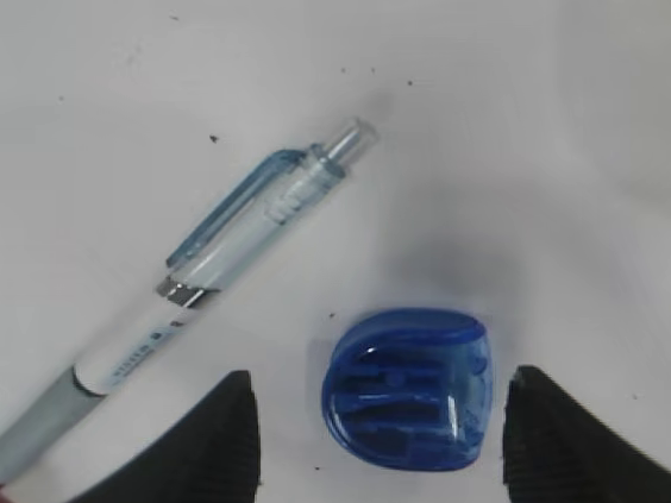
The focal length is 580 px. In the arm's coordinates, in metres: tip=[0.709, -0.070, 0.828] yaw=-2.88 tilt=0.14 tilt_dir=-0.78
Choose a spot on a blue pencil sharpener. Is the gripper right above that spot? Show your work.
Blue pencil sharpener: pixel (407, 390)
Going straight down, the gripper lands at: (380, 352)
Gap right in the picture ≈ 0.007 m
Gap up in the picture ≈ -0.009 m
Picture right, in the arm's axes = (cos(yaw), sin(yaw)) = (cos(-2.88), sin(-2.88)) = (-0.966, -0.259)
Picture up, in the arm's axes = (-sin(yaw), cos(yaw)) = (0.259, -0.966)
Move = gap right × picture right + gap up × picture up = 0.007 × (-0.966, -0.259) + (-0.009) × (0.259, -0.966) = (-0.009, 0.007) m
Target = tip + move = (0.709, -0.070) + (-0.009, 0.007) = (0.700, -0.063) m
Length of the move = √((-0.009)² + 0.007²) = 0.011 m
Lined up (within 0.02 m)? 0.011 < 0.02, so yes
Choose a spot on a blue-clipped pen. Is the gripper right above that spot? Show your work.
Blue-clipped pen: pixel (204, 274)
Going straight down, the gripper lands at: (380, 352)
Gap right in the picture ≈ -0.044 m
Gap up in the picture ≈ 0.015 m
Picture right, in the arm's axes = (cos(yaw), sin(yaw)) = (cos(-2.88), sin(-2.88)) = (-0.966, -0.259)
Picture up, in the arm's axes = (-sin(yaw), cos(yaw)) = (0.259, -0.966)
Move = gap right × picture right + gap up × picture up = -0.044 × (-0.966, -0.259) + 0.015 × (0.259, -0.966) = (0.046, -0.003) m
Target = tip + move = (0.709, -0.070) + (0.046, -0.003) = (0.755, -0.073) m
Length of the move = √(0.046² + (-0.003)²) = 0.046 m
Lined up (within 0.02 m)? 0.046 ≥ 0.02, so no
